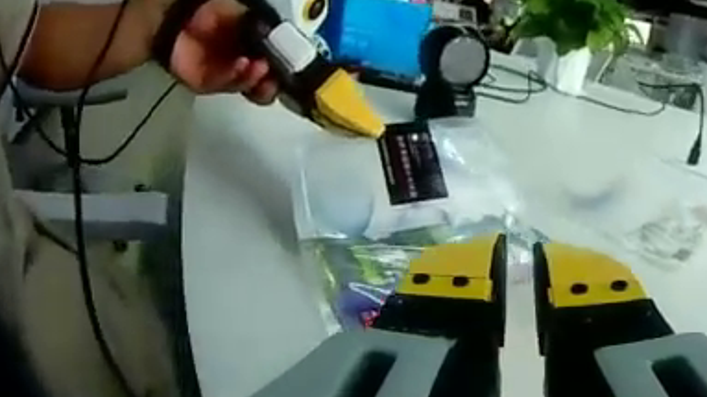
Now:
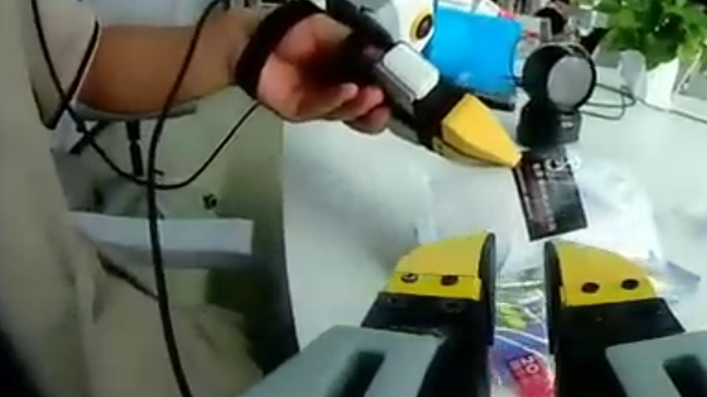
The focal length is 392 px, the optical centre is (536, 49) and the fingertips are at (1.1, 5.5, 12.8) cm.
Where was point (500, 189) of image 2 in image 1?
[366, 158]
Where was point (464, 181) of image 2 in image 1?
[335, 150]
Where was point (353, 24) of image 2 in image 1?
[250, 4]
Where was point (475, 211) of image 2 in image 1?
[343, 177]
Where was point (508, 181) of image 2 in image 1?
[373, 151]
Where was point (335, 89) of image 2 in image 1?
[231, 63]
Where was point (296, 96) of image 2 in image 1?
[201, 70]
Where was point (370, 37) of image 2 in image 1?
[261, 15]
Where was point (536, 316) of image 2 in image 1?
[394, 274]
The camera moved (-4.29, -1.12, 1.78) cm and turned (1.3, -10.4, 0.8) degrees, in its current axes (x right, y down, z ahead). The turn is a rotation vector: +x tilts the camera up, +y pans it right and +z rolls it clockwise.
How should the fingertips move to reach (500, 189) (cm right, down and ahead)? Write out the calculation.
In image 1: (366, 158)
Lens distortion: too large to triangulate
Depth by eye ≈ 20.3 cm
Right of the camera ≈ -2.0 cm
Down from the camera ≈ 7.7 cm
Offset = (right, down, depth) − fingertips = (-2.0, 7.7, 20.3) − (1.1, 5.5, 12.8) = (-3.1, 2.2, 7.5) cm
Would the fingertips close on that exact spot? no
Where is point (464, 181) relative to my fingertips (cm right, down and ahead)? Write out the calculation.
In image 1: (335, 150)
Lens distortion: too large to triangulate
Depth by eye ≈ 20.4 cm
Right of the camera ≈ -4.0 cm
Down from the camera ≈ 7.3 cm
Offset = (right, down, depth) − fingertips = (-4.0, 7.3, 20.4) − (1.1, 5.5, 12.8) = (-5.1, 1.8, 7.6) cm
Would the fingertips close on that exact spot? no
